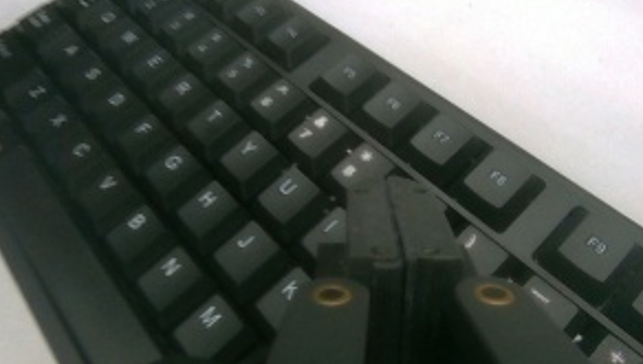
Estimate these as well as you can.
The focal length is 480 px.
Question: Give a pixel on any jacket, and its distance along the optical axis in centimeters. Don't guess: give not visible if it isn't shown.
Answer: not visible

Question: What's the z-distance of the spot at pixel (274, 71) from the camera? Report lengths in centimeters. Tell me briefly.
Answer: About 15.8 cm.

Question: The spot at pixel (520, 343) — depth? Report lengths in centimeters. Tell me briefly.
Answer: The depth is 5.7 cm.

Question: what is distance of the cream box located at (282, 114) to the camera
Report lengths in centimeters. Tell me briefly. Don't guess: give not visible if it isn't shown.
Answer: not visible

